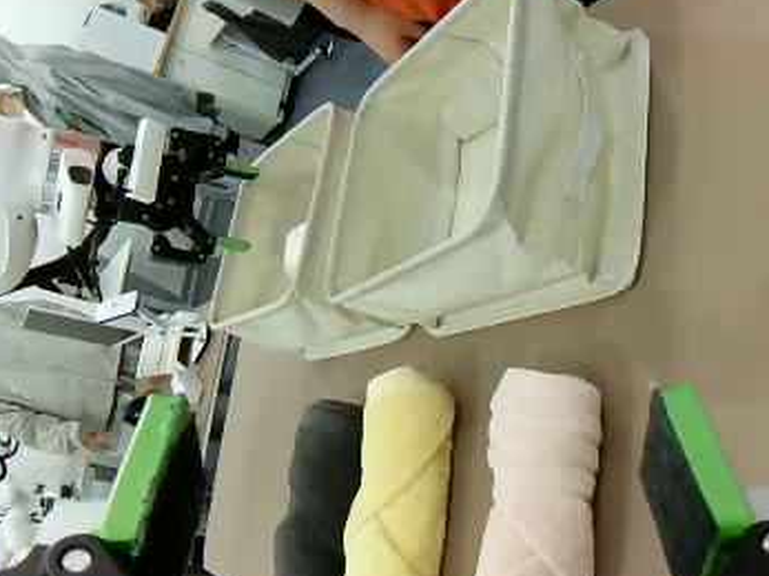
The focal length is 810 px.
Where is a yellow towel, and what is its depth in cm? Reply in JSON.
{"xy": [395, 537], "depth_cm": 60.6}
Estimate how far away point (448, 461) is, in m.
0.651
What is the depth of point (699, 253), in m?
0.502
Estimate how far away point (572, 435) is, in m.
0.499
